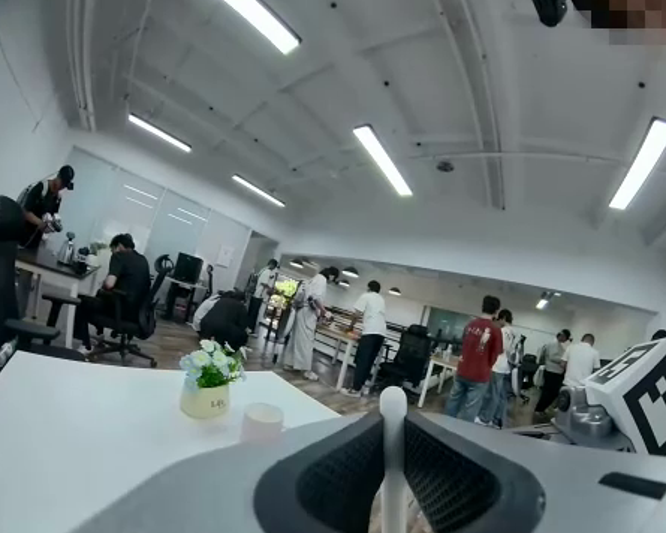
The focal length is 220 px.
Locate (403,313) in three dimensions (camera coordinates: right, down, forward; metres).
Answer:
(1.577, 1.063, 4.871)

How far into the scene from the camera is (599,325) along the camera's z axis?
2.65m

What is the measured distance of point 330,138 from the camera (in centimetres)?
390.9

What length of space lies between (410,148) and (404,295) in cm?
315.0

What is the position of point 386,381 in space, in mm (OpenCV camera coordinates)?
(804, 1829, 3235)

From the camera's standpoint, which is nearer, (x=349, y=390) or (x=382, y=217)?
(x=349, y=390)

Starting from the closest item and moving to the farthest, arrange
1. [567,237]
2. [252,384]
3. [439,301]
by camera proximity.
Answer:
[252,384], [567,237], [439,301]

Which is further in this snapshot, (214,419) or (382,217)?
(382,217)

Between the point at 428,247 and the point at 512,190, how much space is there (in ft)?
5.50

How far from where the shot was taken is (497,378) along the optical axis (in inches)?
92.14

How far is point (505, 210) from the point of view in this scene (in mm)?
3061

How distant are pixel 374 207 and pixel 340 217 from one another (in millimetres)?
889

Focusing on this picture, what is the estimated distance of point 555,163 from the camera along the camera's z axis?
198.1cm

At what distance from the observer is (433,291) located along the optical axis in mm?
4562

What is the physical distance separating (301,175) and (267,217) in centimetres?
150.3

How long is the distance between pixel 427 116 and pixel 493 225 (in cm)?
199.9

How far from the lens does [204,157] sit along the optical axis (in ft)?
16.01

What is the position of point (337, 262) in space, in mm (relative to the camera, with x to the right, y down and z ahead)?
(102, -93, 5537)

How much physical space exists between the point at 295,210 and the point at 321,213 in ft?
3.53

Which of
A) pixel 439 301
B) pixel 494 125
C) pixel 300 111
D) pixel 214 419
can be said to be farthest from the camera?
pixel 439 301

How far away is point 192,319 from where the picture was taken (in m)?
4.34

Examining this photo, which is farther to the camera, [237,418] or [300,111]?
[300,111]

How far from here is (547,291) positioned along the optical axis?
7.759ft
